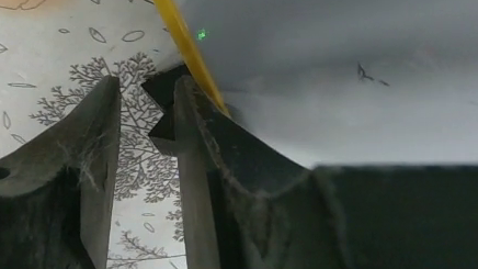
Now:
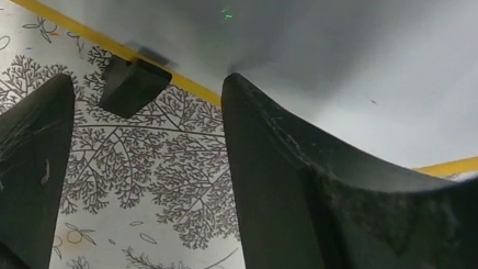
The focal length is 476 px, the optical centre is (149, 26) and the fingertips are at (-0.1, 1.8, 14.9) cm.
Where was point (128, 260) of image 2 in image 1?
[121, 239]
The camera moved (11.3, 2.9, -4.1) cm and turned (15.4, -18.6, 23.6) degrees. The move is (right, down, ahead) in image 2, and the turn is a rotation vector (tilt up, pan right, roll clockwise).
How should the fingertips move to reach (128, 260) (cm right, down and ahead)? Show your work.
Match in image 1: (121, 239)
Lens distortion: small
Without the rotation = (121, 239) rotated by (-15.4, 18.6, -23.6) degrees = (430, 395)
Parallax in x = 430 - 128 = 302 px
Pixels from centre = 430 - 149 = 281 px
Depth = (focal length * move right - pixels from centre * move ahead) / parallax = (476 * 11.3 - 281 * (-4.1)) / 302 = (5378.8 - (-1152.1)) / 302 = 6530.9 / 302 = 21.6 cm
Right of the camera = (x - centre x) * depth / focal length = (128 - 149) * 21.6 / 476 = -1.0 cm
Down from the camera = (y - centre y) * depth / focal length = (260 - 26) * 21.6 / 476 = 10.6 cm
Offset = (right, down, depth) - fingertips = (-1.0, 10.6, 21.6) - (-0.1, 1.8, 14.9) = (-0.9, 8.8, 6.7) cm
Between the fingers? no
